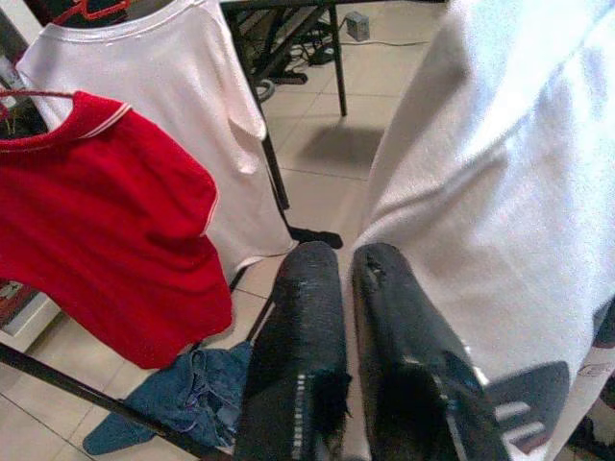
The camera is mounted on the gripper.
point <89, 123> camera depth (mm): 533
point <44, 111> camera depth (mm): 673
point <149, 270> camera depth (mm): 742
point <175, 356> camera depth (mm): 969
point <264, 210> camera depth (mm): 1023
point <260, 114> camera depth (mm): 851
